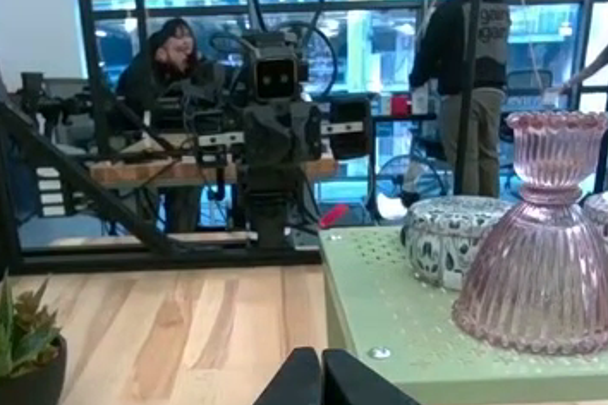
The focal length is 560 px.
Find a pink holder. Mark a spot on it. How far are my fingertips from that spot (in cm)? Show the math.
Where the fingertips would meet: pixel (330, 378), depth: about 10.9 cm
Pink holder: pixel (533, 306), depth: about 22.1 cm
Forward = object depth - fingertip depth = 22.1 - 10.9 = 11.2 cm
Right of the fingertips: about 9.1 cm
Down from the fingertips: about -0.9 cm
Total distance = sqrt(forward^2 + right^2 + down^2) = sqrt(11.2^2 + 9.1^2 + (-0.9)^2) = 14.5 cm
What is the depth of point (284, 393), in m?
0.083
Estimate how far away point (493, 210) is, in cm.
28.4
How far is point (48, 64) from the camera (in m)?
3.622
